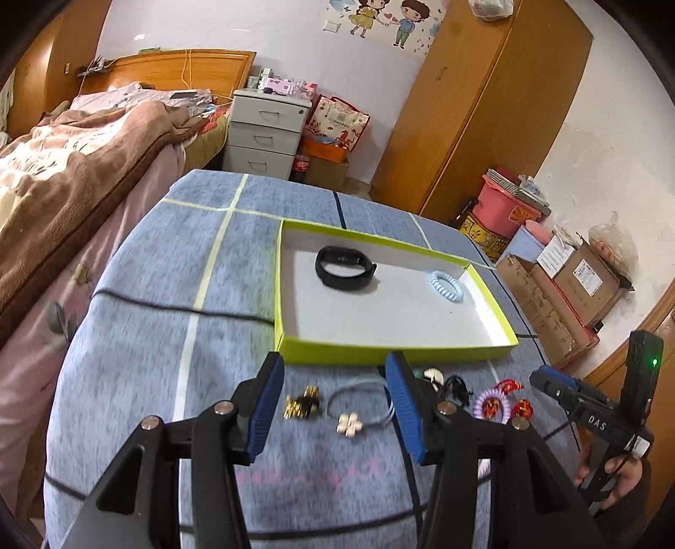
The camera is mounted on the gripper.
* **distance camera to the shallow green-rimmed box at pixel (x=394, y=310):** 26.8 centimeters
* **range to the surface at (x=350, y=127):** 139.2 centimeters
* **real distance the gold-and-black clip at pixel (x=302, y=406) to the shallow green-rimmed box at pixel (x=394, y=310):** 14.8 centimeters
